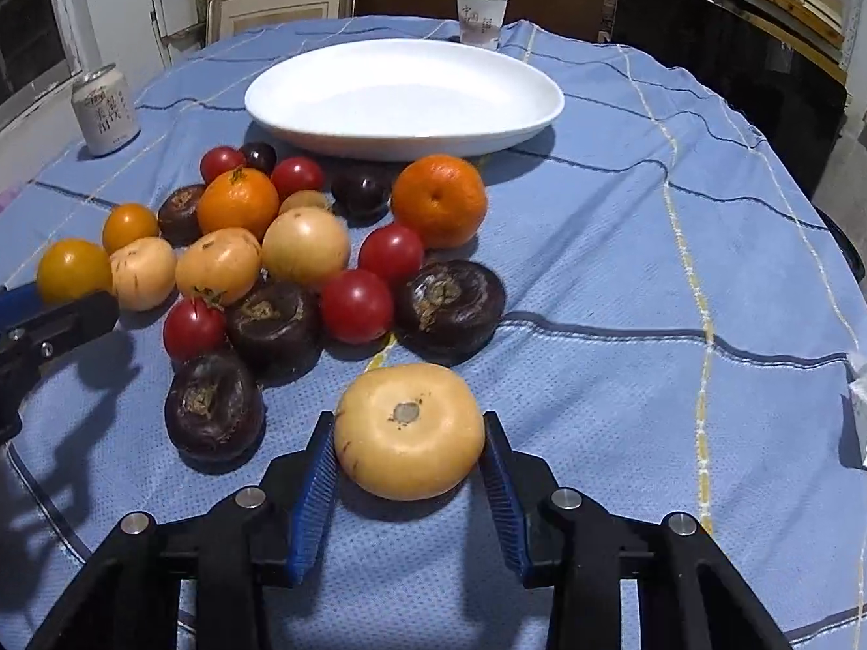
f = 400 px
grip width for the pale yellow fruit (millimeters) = 41
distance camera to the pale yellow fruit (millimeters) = 102
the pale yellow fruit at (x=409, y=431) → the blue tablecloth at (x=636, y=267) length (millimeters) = 171
